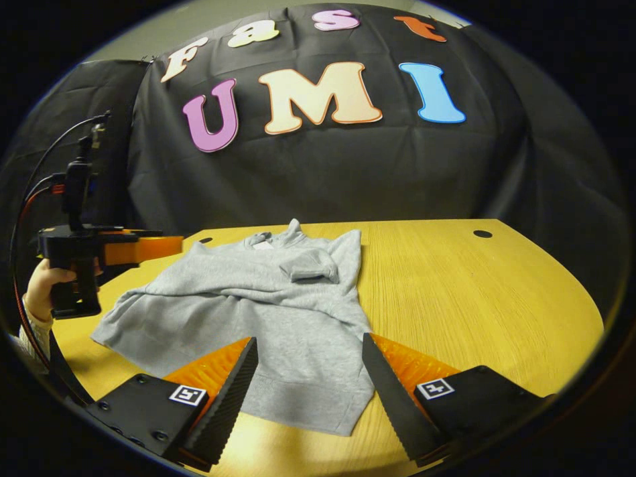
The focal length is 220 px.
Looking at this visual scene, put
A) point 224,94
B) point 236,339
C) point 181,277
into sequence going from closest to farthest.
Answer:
1. point 236,339
2. point 181,277
3. point 224,94

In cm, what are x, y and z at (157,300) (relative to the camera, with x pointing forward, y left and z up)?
(29.8, 29.5, -12.8)

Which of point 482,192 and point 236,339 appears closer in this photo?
point 236,339

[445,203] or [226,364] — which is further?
[445,203]

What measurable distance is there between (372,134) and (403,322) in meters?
0.59

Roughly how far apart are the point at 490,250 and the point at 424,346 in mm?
352

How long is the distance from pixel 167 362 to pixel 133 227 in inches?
38.14

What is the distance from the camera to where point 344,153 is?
61.0 cm

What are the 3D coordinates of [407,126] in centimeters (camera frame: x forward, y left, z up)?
(53.8, -28.2, 39.6)

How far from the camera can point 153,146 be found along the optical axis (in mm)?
665

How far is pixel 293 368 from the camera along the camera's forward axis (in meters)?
0.18

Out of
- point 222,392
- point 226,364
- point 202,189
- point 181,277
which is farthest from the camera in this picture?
point 202,189

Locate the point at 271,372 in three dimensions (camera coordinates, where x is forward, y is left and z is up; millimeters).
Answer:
(174, 45, -155)

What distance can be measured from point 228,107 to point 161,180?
1.563ft

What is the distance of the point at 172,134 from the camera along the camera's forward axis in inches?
25.25

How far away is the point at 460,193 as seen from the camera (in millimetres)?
583

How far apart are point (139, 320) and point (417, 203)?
78.4 cm

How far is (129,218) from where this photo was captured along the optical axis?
28.95 inches

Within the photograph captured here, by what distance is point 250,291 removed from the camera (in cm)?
31.0

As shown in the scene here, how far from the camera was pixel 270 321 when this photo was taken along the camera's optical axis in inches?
10.39

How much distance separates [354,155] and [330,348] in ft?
1.95

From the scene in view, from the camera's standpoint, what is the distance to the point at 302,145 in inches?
24.34
